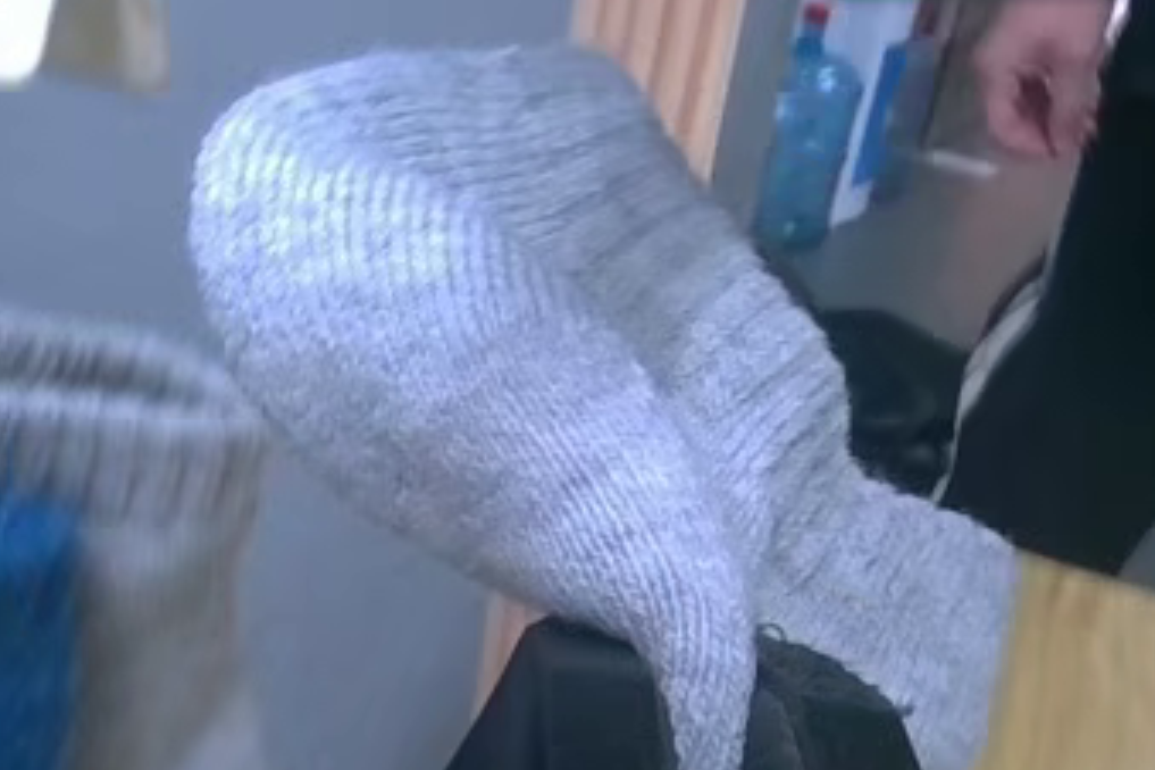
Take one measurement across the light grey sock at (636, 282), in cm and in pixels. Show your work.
Real size ≈ 7.8 cm
Edge pixels: (429, 54), (994, 678)
Size in the image = sqrt((994 - 429)^2 + (678 - 54)^2) = 842 px
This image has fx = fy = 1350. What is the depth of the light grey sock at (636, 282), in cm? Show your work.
Depth = focal length * real size / size in the image = 1350 * 7.8 / 842 = 12.5 cm
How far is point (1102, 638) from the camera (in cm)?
46.4
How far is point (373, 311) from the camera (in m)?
0.09
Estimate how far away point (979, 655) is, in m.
0.13
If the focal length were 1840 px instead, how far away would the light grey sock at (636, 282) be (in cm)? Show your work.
Depth = focal length * real size / size in the image = 1840 * 7.8 / 842 = 17.0 cm
